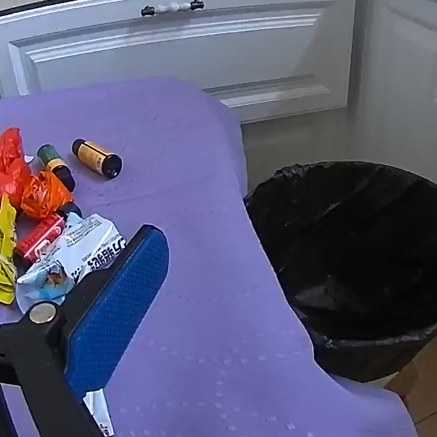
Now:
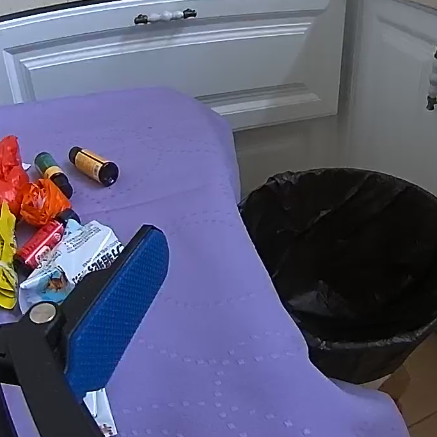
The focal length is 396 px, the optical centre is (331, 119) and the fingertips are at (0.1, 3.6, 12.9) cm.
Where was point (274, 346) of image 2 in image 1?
[279, 345]
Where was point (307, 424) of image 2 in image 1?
[310, 427]
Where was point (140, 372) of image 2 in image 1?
[140, 371]
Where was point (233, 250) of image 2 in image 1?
[238, 244]
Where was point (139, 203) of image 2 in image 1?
[142, 195]
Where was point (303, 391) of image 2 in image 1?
[307, 392]
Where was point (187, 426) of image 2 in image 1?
[186, 427]
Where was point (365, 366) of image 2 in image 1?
[372, 364]
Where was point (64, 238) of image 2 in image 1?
[65, 232]
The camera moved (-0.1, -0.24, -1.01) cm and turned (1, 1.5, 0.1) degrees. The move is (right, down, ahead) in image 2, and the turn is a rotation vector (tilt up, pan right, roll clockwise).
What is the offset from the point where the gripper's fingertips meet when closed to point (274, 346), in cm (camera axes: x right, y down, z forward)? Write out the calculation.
Match in image 1: (279, 345)
Lens distortion: too large to triangulate
Depth by eye ≈ 20.5 cm
Right of the camera ≈ -3.4 cm
Down from the camera ≈ 13.5 cm
Offset = (right, down, depth) - fingertips = (-3.4, 13.5, 20.5) - (0.1, 3.6, 12.9) = (-3.5, 9.9, 7.6) cm
Between the fingers? no
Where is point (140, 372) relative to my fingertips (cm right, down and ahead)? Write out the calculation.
Match in image 1: (140, 371)
Lens distortion: too large to triangulate
Depth by eye ≈ 17.6 cm
Right of the camera ≈ -11.2 cm
Down from the camera ≈ 14.8 cm
Offset = (right, down, depth) - fingertips = (-11.2, 14.8, 17.6) - (0.1, 3.6, 12.9) = (-11.3, 11.2, 4.7) cm
Between the fingers? no
